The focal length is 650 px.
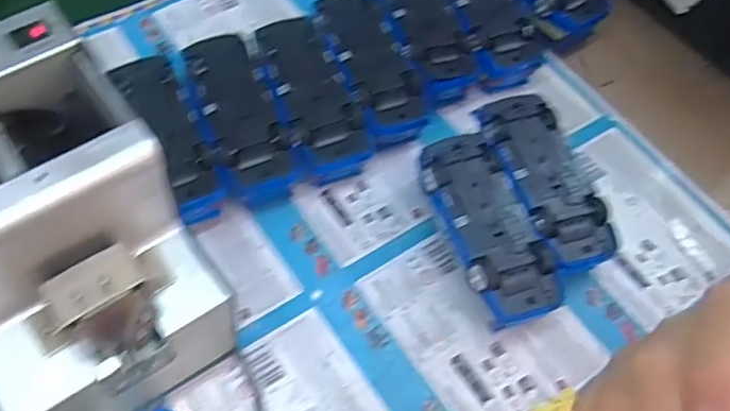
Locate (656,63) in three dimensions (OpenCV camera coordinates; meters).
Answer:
(0.247, -0.121, 0.601)

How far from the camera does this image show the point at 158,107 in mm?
440

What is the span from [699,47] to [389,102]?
0.943 ft

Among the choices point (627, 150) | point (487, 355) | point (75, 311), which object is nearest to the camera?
point (75, 311)

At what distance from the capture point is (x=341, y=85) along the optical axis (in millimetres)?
468

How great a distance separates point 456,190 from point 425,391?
5.06 inches

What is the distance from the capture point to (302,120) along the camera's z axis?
45.1 cm

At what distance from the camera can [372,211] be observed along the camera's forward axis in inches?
18.33

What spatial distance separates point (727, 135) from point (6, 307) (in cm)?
56.6

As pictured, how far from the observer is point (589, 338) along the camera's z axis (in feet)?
1.432

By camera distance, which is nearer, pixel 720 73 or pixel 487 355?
pixel 487 355

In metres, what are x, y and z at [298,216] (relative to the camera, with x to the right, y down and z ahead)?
(-0.048, 0.008, 0.451)

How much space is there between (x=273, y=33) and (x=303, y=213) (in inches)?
5.51

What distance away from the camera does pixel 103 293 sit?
11.77 inches

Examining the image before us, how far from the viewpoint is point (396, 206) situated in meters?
0.469

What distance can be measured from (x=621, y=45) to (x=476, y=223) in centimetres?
26.9

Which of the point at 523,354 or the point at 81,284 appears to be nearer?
the point at 81,284

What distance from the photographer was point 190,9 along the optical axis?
21.40 inches

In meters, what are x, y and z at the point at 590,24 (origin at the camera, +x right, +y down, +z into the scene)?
(0.180, -0.147, 0.565)

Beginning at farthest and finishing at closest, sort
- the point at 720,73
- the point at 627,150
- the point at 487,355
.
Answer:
the point at 720,73, the point at 627,150, the point at 487,355

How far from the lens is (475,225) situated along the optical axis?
0.423 meters

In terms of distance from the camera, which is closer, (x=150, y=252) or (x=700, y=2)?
(x=150, y=252)

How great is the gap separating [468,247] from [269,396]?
0.153 m
